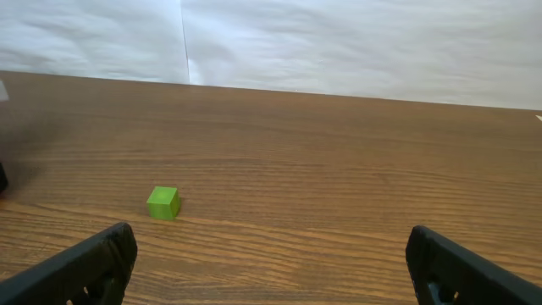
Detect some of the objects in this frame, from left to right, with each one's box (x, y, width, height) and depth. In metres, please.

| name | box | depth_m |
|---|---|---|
| white sheet | [0, 0, 189, 83] | 0.602 |
| green cube | [147, 186, 33, 34] | 0.311 |
| white sheet | [183, 0, 359, 109] | 0.562 |

